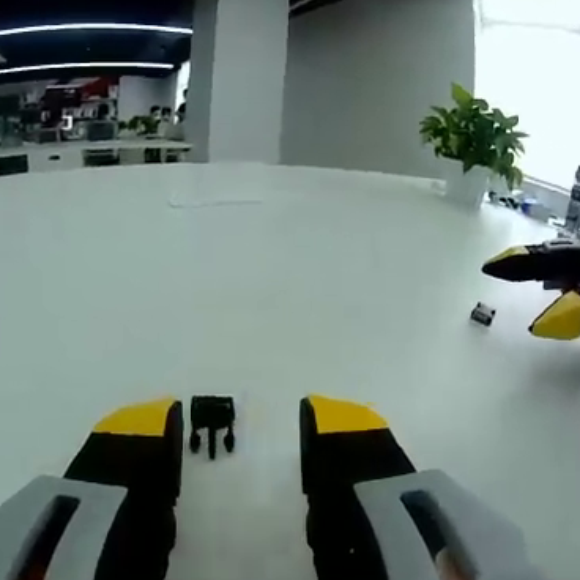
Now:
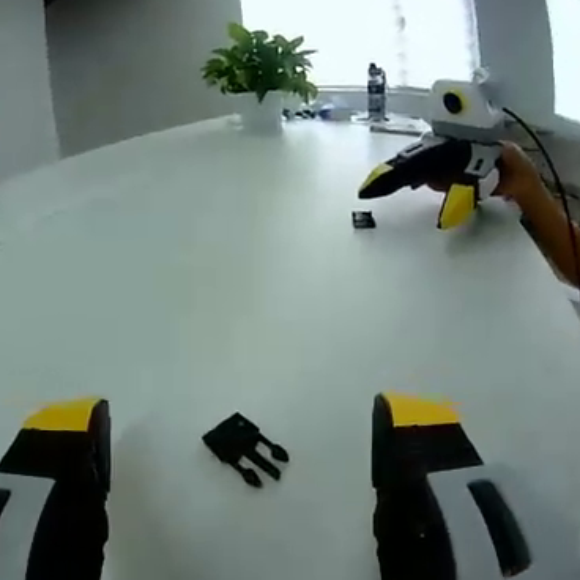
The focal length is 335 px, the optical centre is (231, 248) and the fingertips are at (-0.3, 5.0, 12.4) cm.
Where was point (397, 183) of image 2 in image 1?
[529, 274]
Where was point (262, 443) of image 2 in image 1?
[226, 428]
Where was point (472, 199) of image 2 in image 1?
out of view
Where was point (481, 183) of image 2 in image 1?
out of view
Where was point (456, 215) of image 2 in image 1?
[557, 323]
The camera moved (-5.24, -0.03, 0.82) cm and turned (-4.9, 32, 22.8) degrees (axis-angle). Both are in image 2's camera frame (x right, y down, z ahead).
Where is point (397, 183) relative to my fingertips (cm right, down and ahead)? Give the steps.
Match in image 1: (529, 274)
Lens distortion: too large to triangulate
Estimated depth: about 29.7 cm
Right of the camera: about 16.5 cm
Down from the camera: about -6.4 cm
Offset = (right, down, depth) - fingertips = (16.5, -6.4, 29.7) - (-0.3, 5.0, 12.4) = (16.8, -11.4, 17.3) cm
Between the fingers? no
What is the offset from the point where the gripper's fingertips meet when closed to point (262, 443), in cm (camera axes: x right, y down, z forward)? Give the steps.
Match in image 1: (226, 428)
Lens distortion: large, but it mostly cancels out here
Without the rotation = (226, 428) rotated by (4.9, -32, -22.8) degrees = (103, 436)
Disparity in x = 103 - 262 = -159 px
Pixels from centre = 103 - 231 = -128 px
Depth = (focal length * move right - pixels from centre * move ahead) / disparity = (335 * (-5.24) - (-128) * 0.82) / (-159) = (-1755.4 - (-104.96)) / (-159) = -1650.44 / (-159) = 10.4 cm
Right of the camera: about 1.1 cm
Down from the camera: about 6.9 cm
Offset = (right, down, depth) - fingertips = (1.1, 6.9, 10.4) - (-0.3, 5.0, 12.4) = (1.4, 1.9, -2.0) cm
Between the fingers? no
